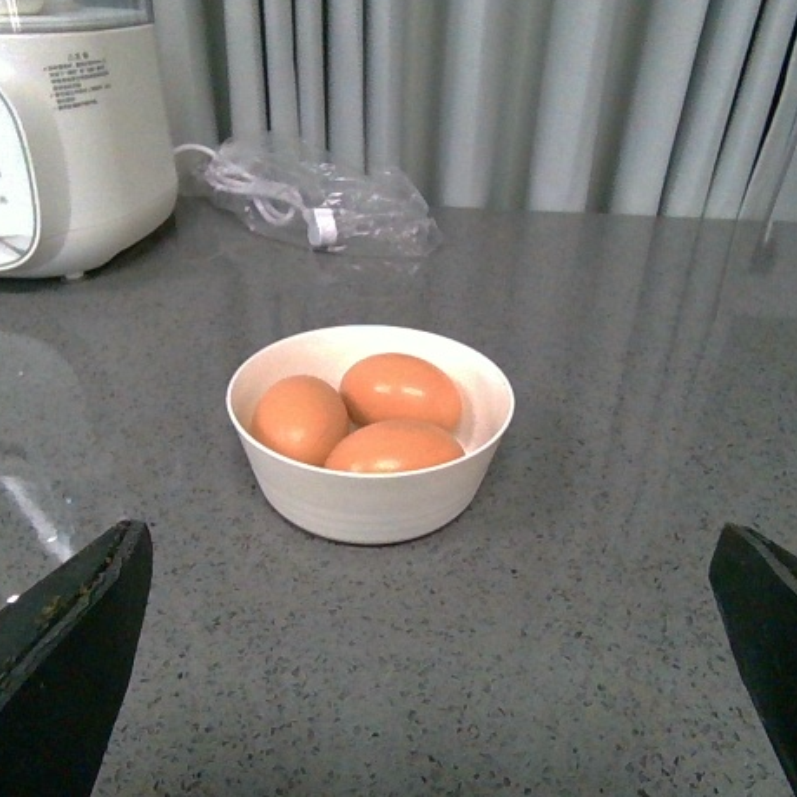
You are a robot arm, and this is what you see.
What lateral correction lines the TCP up with the white bowl at <360, 509>?
left 1.0 centimeters
What is the current distance between the fingertips and the top egg at <388, 388>?
20.9 centimeters
Is the white bowl at <360, 509> beyond where the jaws end up after a 22 centimeters advance along their pointing direction? Return a boolean.
false
